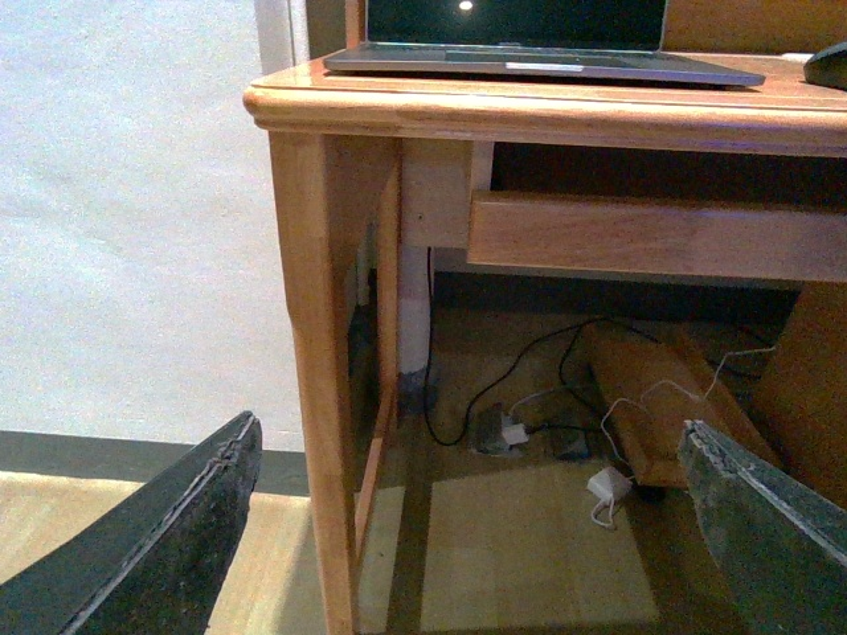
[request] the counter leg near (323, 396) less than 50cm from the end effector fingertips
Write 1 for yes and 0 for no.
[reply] 1
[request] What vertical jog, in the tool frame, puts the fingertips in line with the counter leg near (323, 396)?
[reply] 19.9cm down
